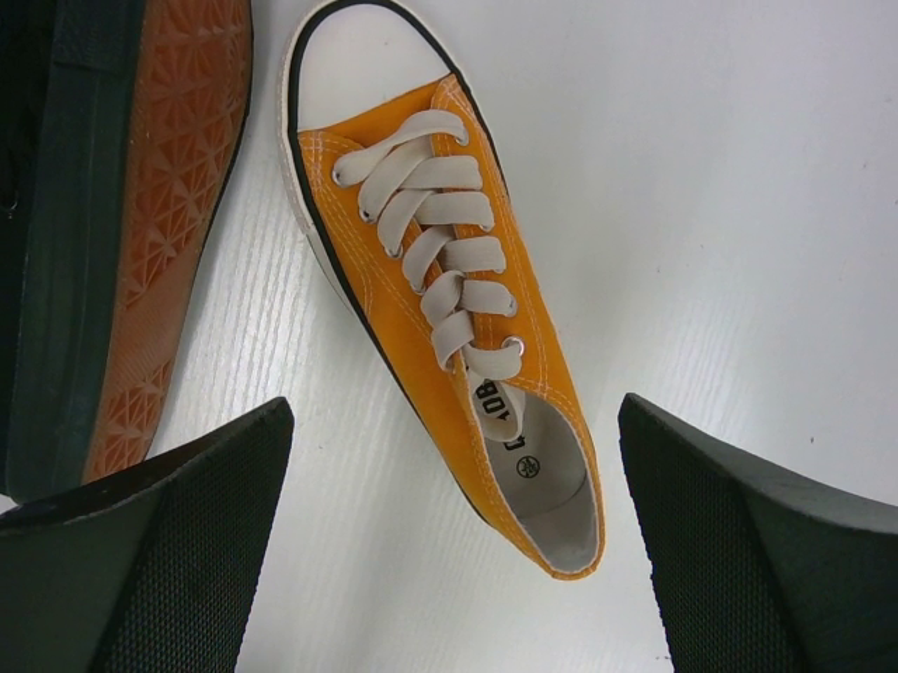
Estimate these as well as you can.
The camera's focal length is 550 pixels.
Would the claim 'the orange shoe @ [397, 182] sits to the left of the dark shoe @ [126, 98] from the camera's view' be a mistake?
Yes.

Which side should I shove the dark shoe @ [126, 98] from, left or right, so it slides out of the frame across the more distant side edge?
Left.

